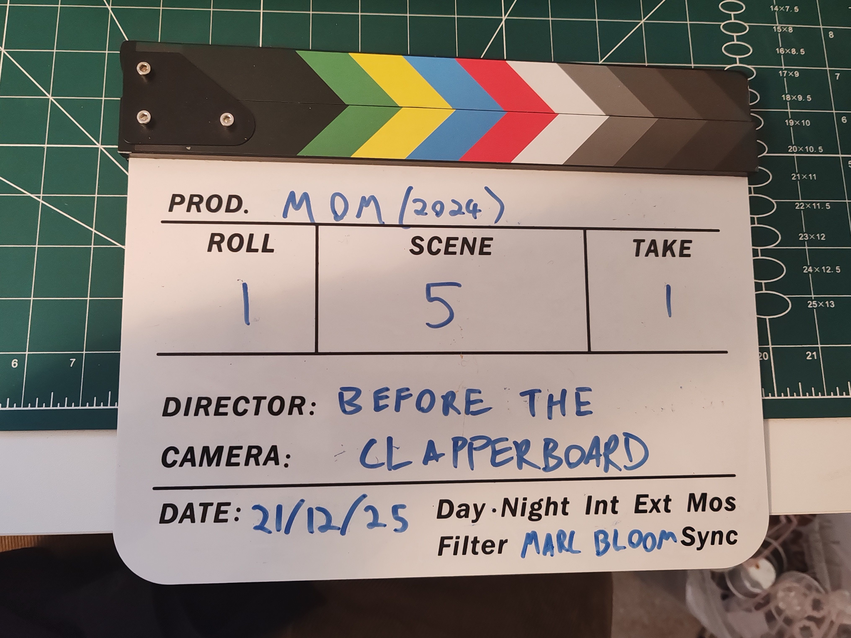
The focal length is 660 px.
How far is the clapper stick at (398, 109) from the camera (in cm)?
32.4
